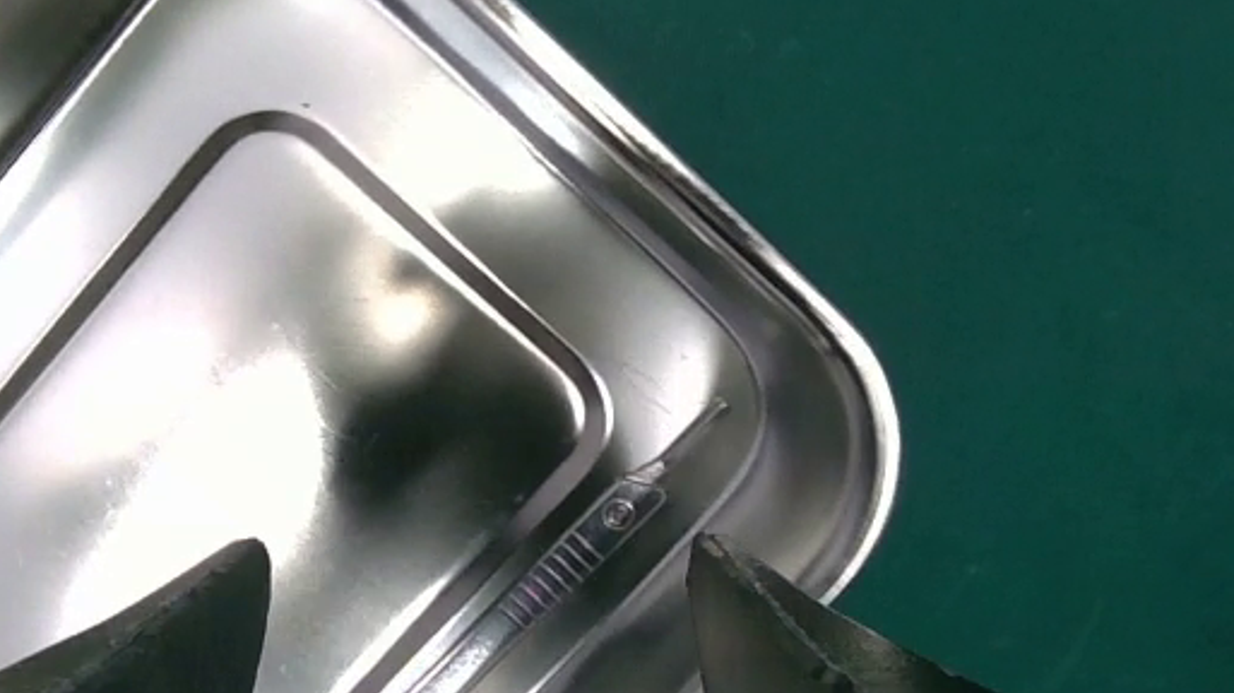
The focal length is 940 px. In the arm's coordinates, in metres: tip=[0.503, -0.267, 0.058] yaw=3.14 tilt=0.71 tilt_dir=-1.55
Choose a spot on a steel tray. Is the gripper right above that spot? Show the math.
Steel tray: at (193, 217)
Going straight down, the gripper lands at: (491, 494)
Error right in the picture ≈ -0.055 m
Error up in the picture ≈ 0.053 m
Picture right, in the arm's axes = (cos(yaw), sin(yaw)) = (cos(3.14), sin(3.14)) = (-1.000, 0.002)
Picture up, in the arm's axes = (-sin(yaw), cos(yaw)) = (-0.002, -1.000)
Move = error right × picture right + error up × picture up = -0.055 × (-1.000, 0.002) + 0.053 × (-0.002, -1.000) = (0.055, -0.053) m
New position = tip + move = (0.503, -0.267) + (0.055, -0.053) = (0.558, -0.320) m
Distance to move = √(0.055² + (-0.053)²) = 0.076 m
Lined up (within 0.02 m)? 0.076 ≥ 0.02, so no
